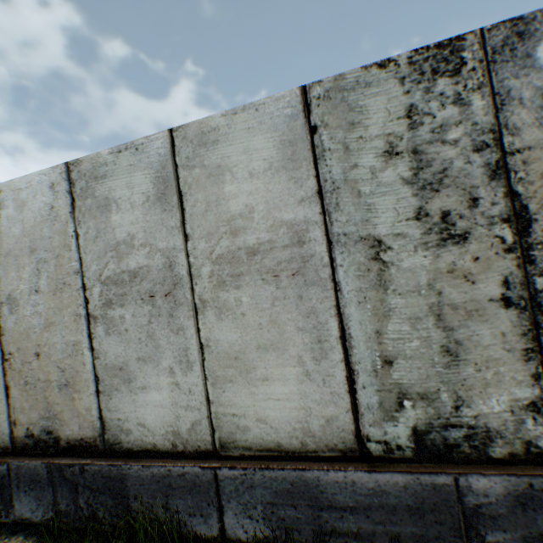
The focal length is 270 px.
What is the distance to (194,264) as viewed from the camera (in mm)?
2408

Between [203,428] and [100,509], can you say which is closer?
[203,428]

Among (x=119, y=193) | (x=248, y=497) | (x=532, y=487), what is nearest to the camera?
(x=532, y=487)

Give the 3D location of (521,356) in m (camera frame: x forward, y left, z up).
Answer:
(1.82, -1.67, -0.57)

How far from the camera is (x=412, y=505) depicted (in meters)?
1.95

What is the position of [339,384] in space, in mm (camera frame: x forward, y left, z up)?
(2105, -530, -878)

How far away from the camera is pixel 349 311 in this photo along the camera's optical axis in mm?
2086

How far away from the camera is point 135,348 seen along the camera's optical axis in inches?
101

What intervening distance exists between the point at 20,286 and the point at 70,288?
68 cm

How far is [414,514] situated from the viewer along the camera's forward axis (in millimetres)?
1945

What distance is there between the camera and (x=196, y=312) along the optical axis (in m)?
2.41

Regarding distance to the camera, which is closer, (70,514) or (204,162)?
(204,162)

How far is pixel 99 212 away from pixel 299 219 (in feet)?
6.49

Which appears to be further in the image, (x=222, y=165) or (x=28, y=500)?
(x=28, y=500)

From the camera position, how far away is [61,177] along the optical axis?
278 cm

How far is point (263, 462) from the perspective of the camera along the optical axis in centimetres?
224

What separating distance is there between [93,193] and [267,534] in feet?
11.2

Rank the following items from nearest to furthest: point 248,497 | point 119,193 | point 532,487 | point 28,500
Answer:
1. point 532,487
2. point 248,497
3. point 119,193
4. point 28,500

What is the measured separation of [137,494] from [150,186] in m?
2.86

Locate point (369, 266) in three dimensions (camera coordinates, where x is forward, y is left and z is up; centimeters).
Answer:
(205, -74, 4)

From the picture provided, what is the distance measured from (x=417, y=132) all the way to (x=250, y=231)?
1.44 m

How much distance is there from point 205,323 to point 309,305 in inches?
36.4

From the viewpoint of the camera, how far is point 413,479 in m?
1.95
